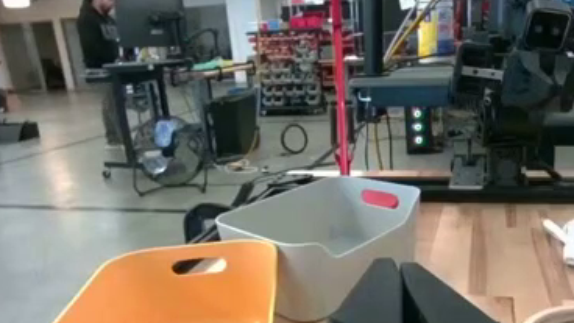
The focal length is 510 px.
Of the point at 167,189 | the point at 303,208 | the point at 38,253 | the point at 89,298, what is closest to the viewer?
the point at 89,298

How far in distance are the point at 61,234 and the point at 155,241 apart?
0.57 meters

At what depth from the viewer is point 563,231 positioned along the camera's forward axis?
41.8 cm

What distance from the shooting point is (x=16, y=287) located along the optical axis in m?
2.33

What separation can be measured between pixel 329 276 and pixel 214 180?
2861mm

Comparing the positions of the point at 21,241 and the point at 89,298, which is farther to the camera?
the point at 21,241

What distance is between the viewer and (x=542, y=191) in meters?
0.51

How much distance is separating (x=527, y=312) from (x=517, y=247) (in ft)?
0.31

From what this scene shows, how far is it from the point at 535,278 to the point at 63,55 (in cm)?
534.6

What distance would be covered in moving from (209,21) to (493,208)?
4049mm

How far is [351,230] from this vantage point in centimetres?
52.8

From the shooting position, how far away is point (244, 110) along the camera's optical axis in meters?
3.60

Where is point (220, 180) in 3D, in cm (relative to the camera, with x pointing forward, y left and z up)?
(320.3, 39.4, -12.0)

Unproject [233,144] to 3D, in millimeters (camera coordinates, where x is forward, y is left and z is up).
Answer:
(3599, 356, 113)

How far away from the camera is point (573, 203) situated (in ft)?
1.63

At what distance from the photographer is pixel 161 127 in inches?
138.14

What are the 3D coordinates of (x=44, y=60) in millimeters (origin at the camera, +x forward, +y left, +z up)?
(5214, 2267, 948)

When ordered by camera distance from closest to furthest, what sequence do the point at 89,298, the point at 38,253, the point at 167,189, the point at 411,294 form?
the point at 411,294 → the point at 89,298 → the point at 38,253 → the point at 167,189

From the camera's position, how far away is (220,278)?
0.42 meters

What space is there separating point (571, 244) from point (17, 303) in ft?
7.58

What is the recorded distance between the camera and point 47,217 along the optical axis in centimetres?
302.1

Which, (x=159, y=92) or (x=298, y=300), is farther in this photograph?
(x=159, y=92)
